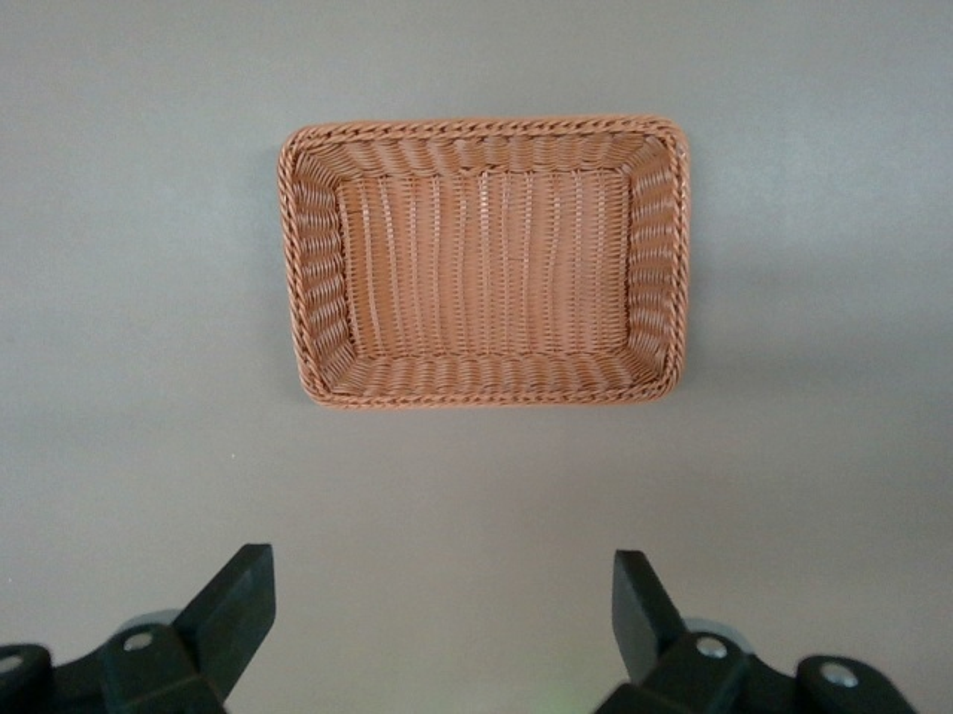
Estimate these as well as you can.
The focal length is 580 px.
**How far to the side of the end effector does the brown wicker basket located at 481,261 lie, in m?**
Best guess: 0.010 m to the right.

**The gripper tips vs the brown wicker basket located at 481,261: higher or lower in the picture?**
In the picture, the gripper tips appear lower than the brown wicker basket located at 481,261.

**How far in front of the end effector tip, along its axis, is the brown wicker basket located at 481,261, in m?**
Close to 0.400 m.

